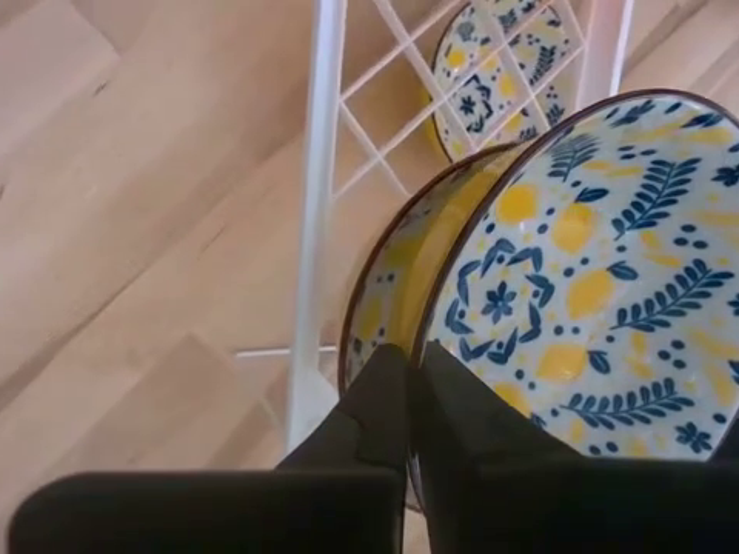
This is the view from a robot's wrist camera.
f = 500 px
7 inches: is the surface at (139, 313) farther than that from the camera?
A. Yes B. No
A. Yes
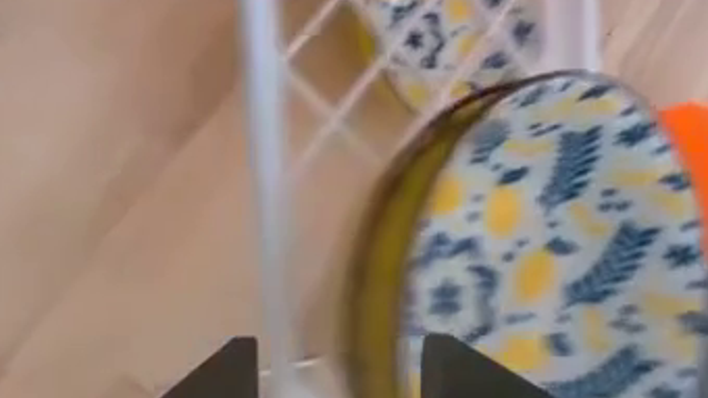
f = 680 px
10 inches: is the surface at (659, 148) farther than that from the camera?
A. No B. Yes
A. No
